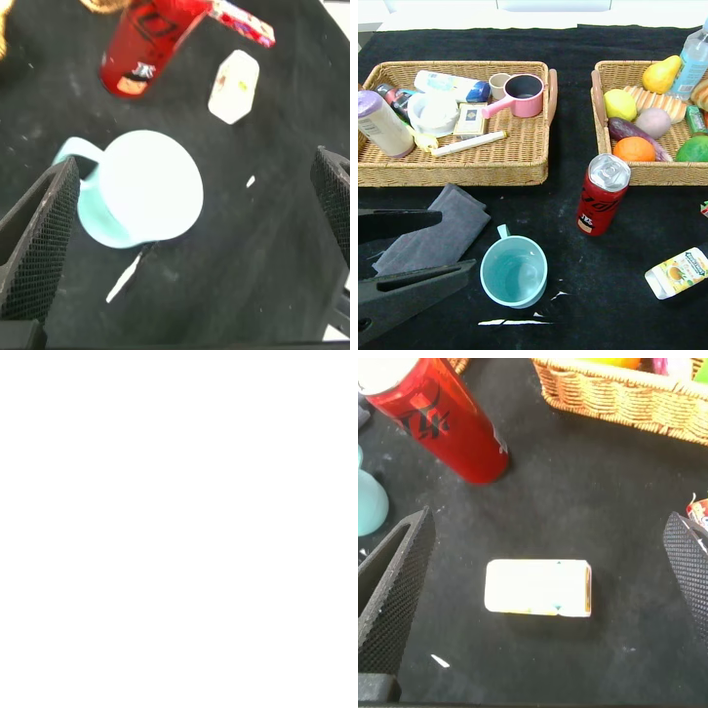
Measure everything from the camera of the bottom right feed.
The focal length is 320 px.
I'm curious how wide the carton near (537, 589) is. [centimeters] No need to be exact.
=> 4
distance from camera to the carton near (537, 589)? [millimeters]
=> 237
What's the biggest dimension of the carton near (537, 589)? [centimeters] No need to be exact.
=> 8
